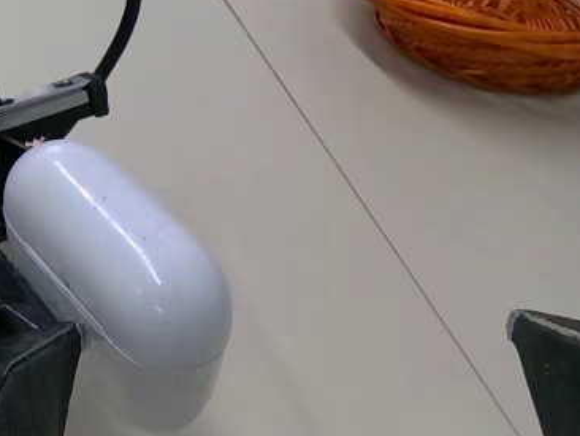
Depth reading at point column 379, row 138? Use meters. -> roughly 0.432 meters
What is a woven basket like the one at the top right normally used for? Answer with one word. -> storage
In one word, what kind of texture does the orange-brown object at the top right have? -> woven
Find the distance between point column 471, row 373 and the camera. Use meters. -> roughly 0.302 meters
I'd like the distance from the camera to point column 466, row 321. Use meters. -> roughly 0.328 meters
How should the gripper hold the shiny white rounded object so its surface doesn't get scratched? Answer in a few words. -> gently, with light pressure
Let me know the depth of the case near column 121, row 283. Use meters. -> roughly 0.097 meters
